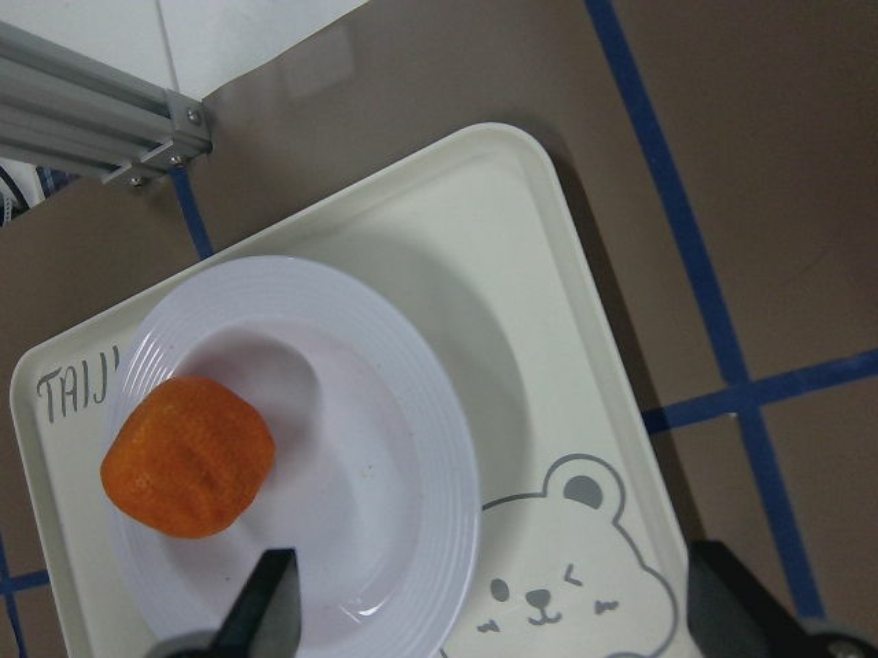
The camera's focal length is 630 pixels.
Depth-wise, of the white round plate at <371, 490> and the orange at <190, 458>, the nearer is the orange.
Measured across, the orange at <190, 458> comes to 7 cm.
